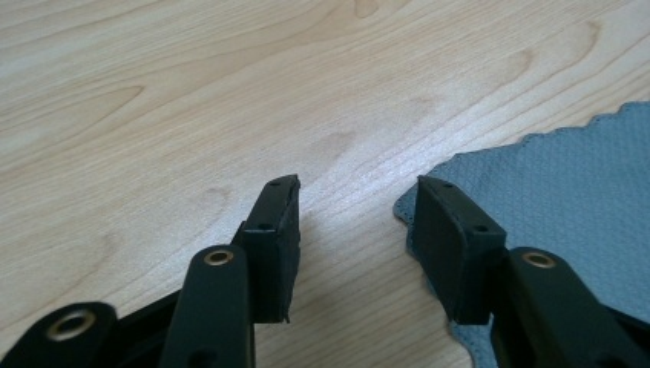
Compute the depth of pixel <397, 229> in camera coordinates. Reply in plain English. 4.4 inches or so.
Tell me the distance from the viewpoint to the cloth seen at <566, 200>. Reply in plain English. 4.4 inches or so.
